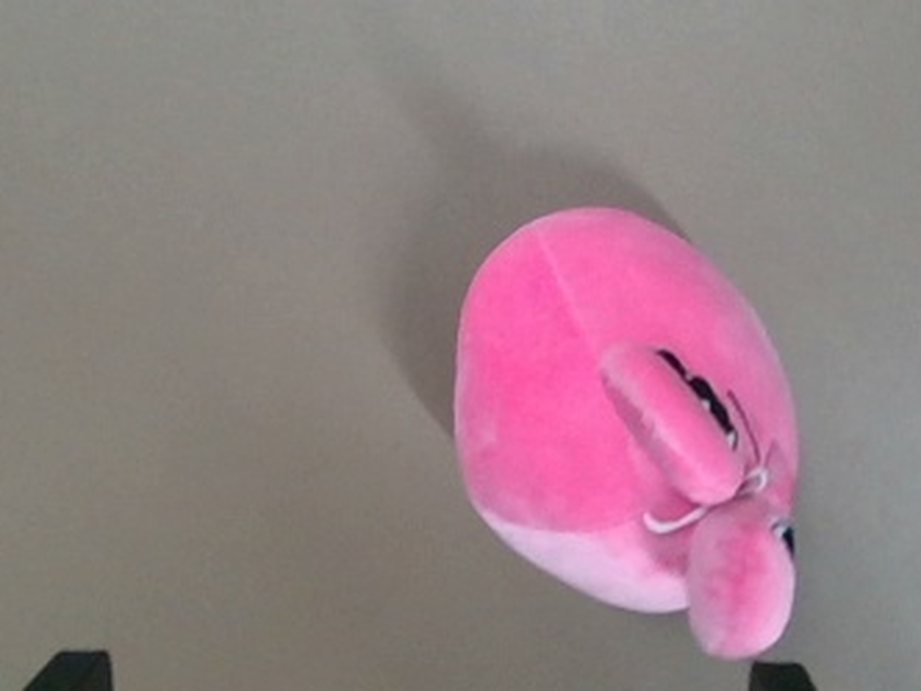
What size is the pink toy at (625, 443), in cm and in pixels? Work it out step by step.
True span ~ 16.1 cm
Edges: (622, 606), (631, 215)
Apparent span = sqrt((631 - 622)**2 + (606 - 215)**2) = 391 px
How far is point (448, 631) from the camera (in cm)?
58.3
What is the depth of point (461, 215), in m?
0.532
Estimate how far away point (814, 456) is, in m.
0.546
